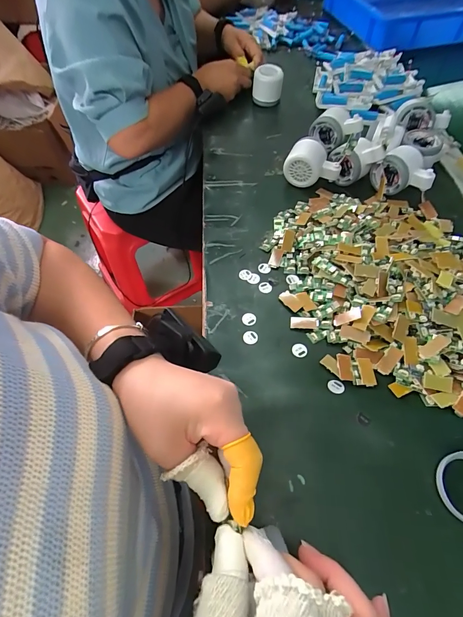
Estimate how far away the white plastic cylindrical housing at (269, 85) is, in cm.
66.1
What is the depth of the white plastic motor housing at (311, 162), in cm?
51.0
